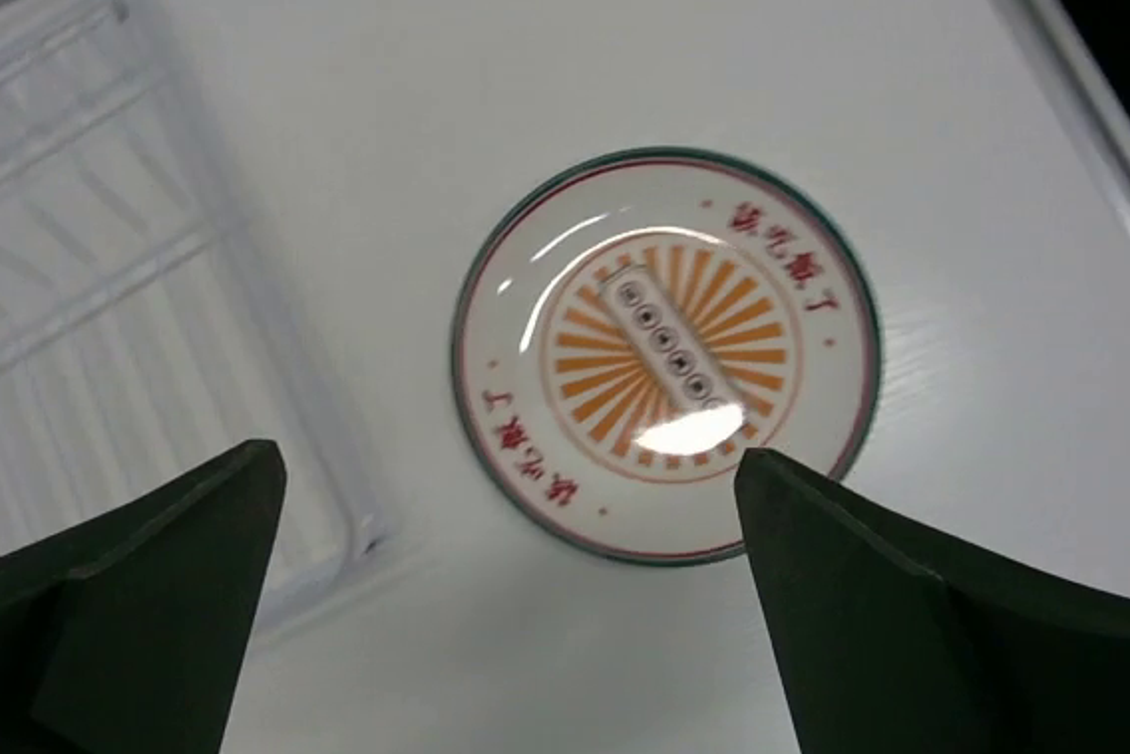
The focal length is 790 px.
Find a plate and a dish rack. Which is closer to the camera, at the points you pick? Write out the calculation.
Plate: pixel (665, 315), depth ≈ 38.7 cm
Dish rack: pixel (80, 323), depth ≈ 44.1 cm
Comparison: 38.7 < 44.1
Closer to the camera: plate
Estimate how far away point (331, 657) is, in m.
0.385
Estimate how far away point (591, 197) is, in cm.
40.4
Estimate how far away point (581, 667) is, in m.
0.365
